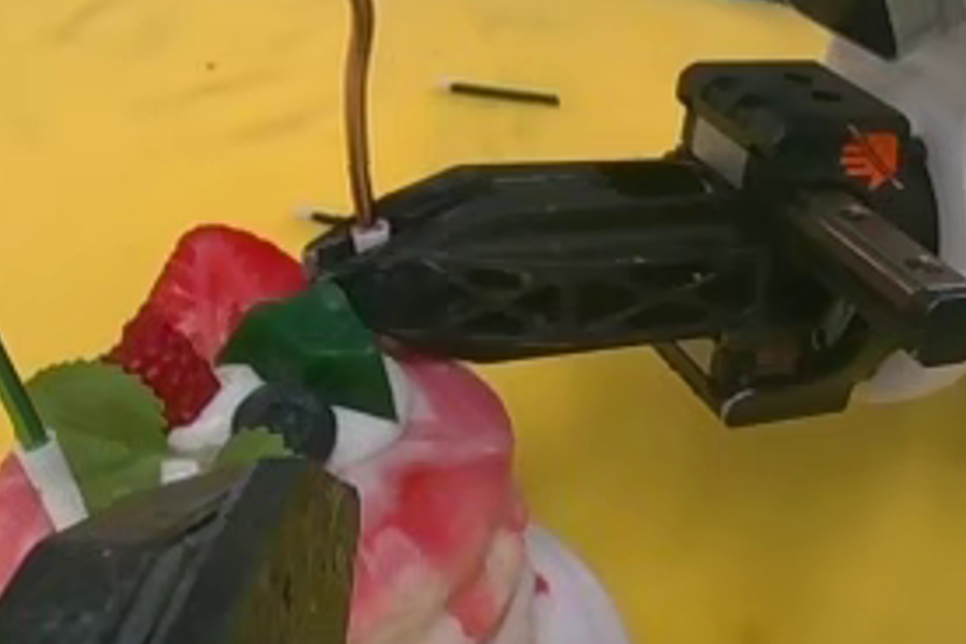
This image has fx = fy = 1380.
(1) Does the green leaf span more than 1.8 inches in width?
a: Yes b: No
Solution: b
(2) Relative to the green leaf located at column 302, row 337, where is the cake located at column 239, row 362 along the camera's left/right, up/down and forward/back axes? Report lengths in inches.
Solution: Left 0.3 inches, down 0.1 inches, back 0.1 inches.
